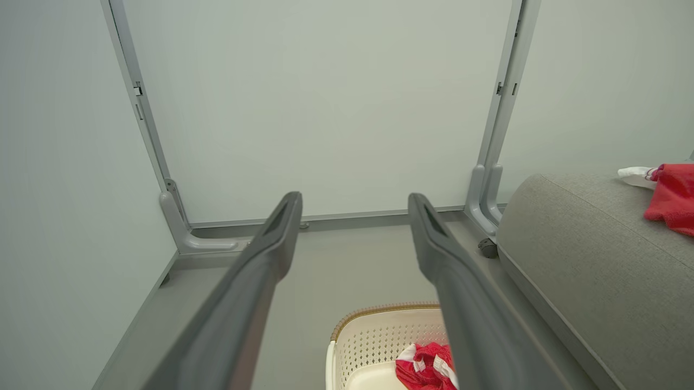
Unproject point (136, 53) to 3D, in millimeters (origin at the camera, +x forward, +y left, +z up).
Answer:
(584, 486, 308)

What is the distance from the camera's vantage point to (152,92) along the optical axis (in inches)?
24.66

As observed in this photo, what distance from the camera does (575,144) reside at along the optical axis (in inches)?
34.31

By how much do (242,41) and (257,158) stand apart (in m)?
0.29

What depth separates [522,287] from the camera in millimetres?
614

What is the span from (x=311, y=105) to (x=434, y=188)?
0.48 meters

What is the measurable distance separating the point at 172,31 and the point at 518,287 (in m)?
1.06

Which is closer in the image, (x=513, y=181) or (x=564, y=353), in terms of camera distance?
(x=564, y=353)

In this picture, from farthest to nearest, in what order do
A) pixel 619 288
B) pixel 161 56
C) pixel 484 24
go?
1. pixel 484 24
2. pixel 161 56
3. pixel 619 288

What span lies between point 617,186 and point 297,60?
0.73 m

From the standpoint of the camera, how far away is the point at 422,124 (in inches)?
30.43

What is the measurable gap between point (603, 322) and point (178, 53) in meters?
0.99

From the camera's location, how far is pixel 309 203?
0.83 metres

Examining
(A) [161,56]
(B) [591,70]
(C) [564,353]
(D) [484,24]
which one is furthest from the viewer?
(B) [591,70]

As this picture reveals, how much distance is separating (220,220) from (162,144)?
270 mm

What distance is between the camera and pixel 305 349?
553mm

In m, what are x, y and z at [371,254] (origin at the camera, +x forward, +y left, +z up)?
(0.812, -0.073, -0.206)

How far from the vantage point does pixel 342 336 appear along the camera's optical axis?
1.462 feet

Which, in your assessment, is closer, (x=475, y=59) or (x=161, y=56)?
(x=161, y=56)

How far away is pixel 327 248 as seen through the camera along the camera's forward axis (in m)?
0.84

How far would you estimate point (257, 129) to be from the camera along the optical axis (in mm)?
709

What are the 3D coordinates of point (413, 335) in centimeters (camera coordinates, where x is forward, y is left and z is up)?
(50.4, -12.6, -28.4)

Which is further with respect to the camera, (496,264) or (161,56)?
(496,264)
